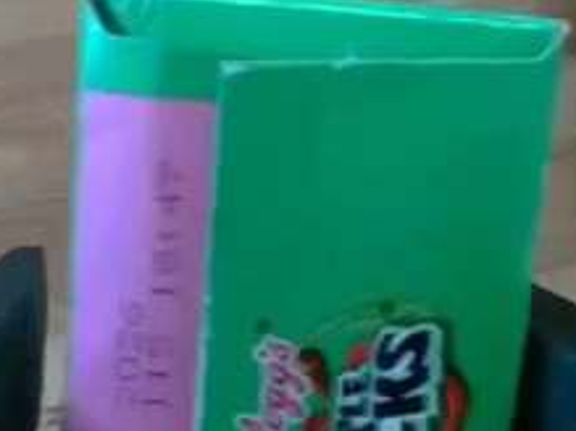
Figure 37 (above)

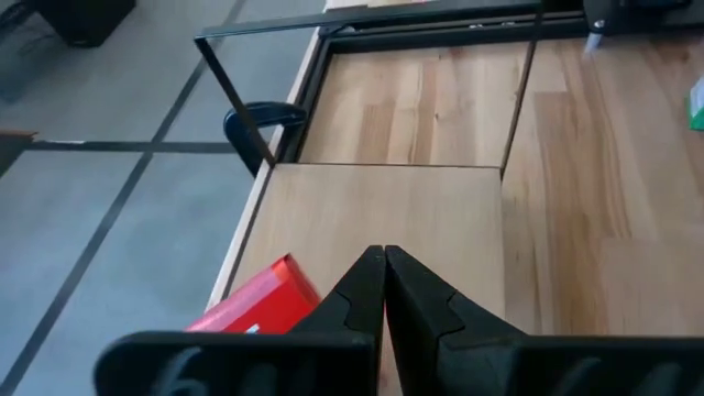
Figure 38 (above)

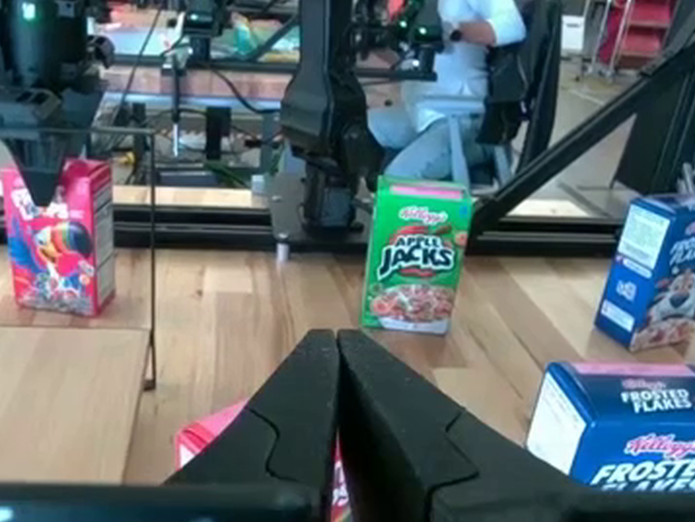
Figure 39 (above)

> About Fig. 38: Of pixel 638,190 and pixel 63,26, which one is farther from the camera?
Pixel 63,26.
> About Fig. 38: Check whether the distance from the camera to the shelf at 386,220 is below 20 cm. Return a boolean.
False
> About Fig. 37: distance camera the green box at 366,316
Approx. 7.2 cm.
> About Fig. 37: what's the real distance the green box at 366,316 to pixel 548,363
Approx. 2.1 cm.
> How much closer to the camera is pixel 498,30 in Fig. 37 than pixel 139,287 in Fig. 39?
48.6 cm.
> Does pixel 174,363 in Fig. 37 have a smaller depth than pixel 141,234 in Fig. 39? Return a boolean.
True
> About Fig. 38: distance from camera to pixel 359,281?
Approx. 7.9 cm.
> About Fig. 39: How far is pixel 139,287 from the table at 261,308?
Approx. 11.5 cm.
